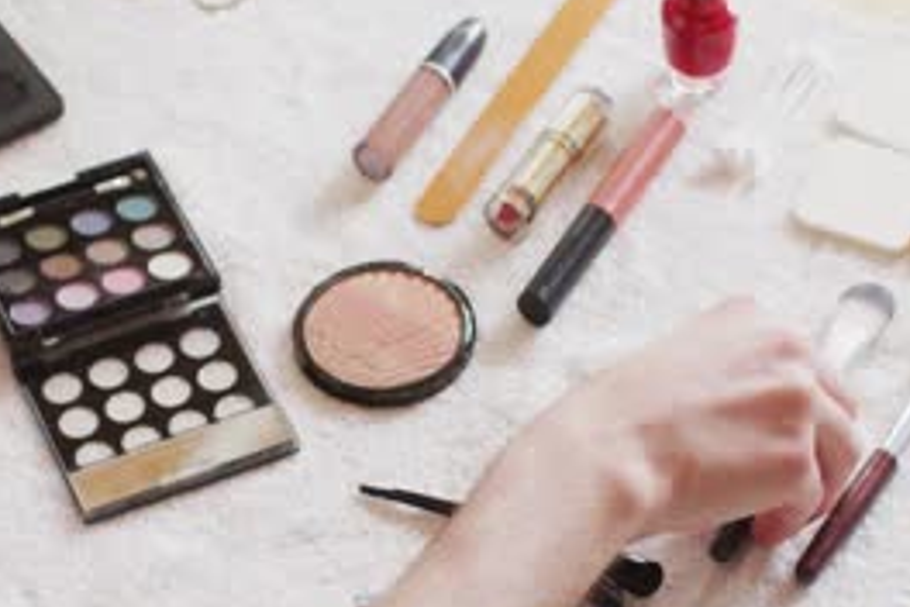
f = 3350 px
real distance the open eyeshadow palette @ [122, 336] to the lip gloss tube @ [601, 215]:
0.2 metres.
the open eyeshadow palette @ [122, 336] aperture needed:
0.1 metres.
the beige nail file @ [522, 91] depth:
1.5 metres.
